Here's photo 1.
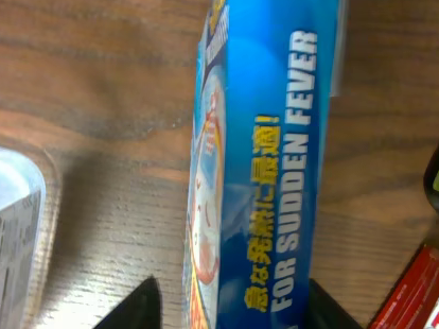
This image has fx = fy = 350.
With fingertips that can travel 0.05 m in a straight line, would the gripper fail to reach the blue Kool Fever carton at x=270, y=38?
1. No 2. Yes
2. Yes
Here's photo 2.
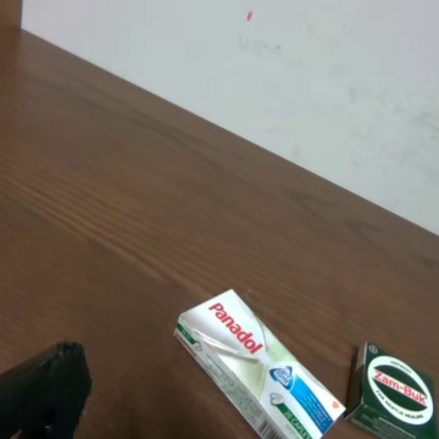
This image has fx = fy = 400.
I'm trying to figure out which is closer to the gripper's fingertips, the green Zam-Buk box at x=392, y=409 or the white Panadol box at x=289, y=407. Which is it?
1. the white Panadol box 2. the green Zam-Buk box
1. the white Panadol box
